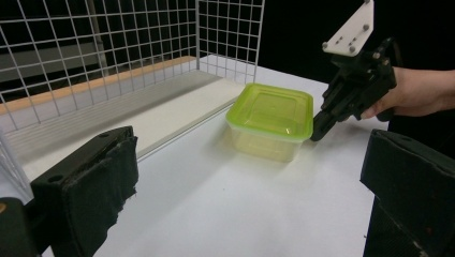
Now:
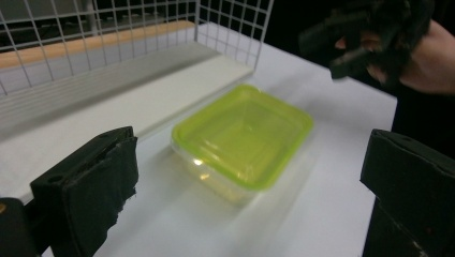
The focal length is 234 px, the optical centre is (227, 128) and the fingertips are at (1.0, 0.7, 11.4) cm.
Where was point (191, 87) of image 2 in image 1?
[197, 105]
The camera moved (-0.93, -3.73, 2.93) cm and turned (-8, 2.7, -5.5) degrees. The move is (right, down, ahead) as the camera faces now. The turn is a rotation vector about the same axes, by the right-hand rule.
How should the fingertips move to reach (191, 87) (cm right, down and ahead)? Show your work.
Match in image 1: (197, 105)
Lens distortion: small
Without the rotation = (197, 105) rotated by (8, -2.7, 5.5) degrees = (189, 68)
Parallax in y = 68 - 87 = -19 px
Pixels from centre = 68 - 128 = -60 px
Depth = (focal length * move down - pixels from centre * move ahead) / parallax = (234 * (-3.73) - (-60) * 2.93) / (-19) = (-872.82 - (-175.8)) / (-19) = -697.02 / (-19) = 36.7 cm
Right of the camera = (x - centre x) * depth / focal length = (191 - 227) * 36.7 / 234 = -5.6 cm
Down from the camera = (y - centre y) * depth / focal length = (87 - 128) * 36.7 / 234 = -6.4 cm
Offset = (right, down, depth) - fingertips = (-5.6, -6.4, 36.7) - (1.0, 0.7, 11.4) = (-6.6, -7.1, 25.3) cm
Is that point where the fingertips would close? no
